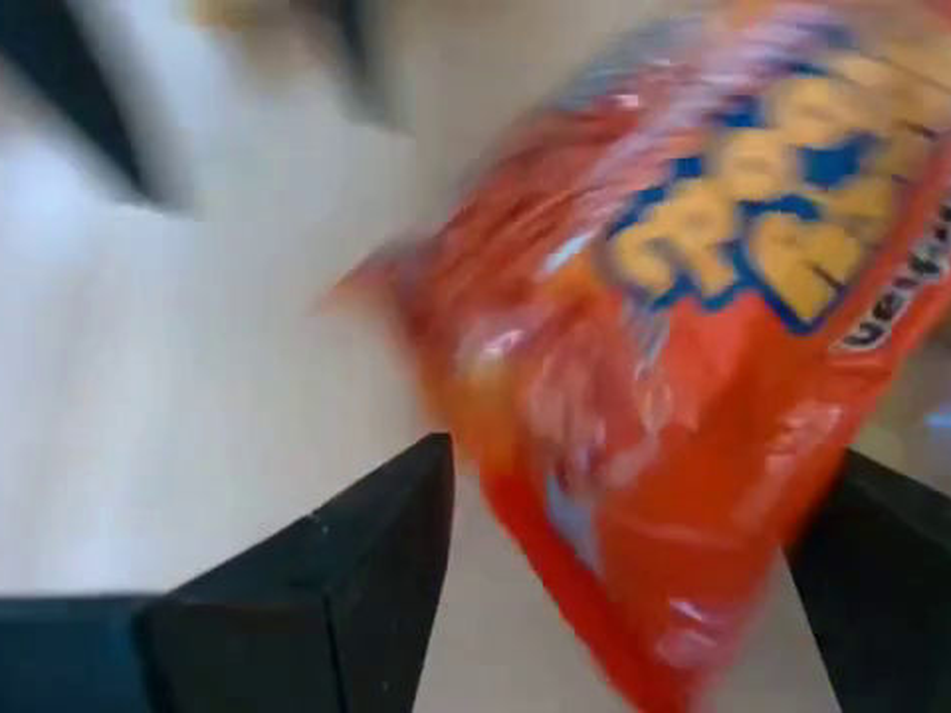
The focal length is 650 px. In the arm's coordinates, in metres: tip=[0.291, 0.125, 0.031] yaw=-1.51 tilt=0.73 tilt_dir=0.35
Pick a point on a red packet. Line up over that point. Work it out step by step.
Red packet: at (702, 296)
Going straight down, the gripper lands at: (602, 467)
Error right in the image ≈ 0.018 m
Error up in the image ≈ 0.020 m
Image right, in the arm's axes = (cos(yaw), sin(yaw)) = (cos(-1.51), sin(-1.51)) = (0.061, -0.998)
Image up, in the arm's axes = (-sin(yaw), cos(yaw)) = (0.998, 0.061)
Move = error right × image right + error up × image up = 0.018 × (0.061, -0.998) + 0.020 × (0.998, 0.061) = (0.021, -0.017) m
New position = tip + move = (0.291, 0.125) + (0.021, -0.017) = (0.312, 0.108) m
Distance to move = √(0.021² + (-0.017)²) = 0.027 m
Lined up before moving (within 0.02 m)? 0.027 ≥ 0.02, so no
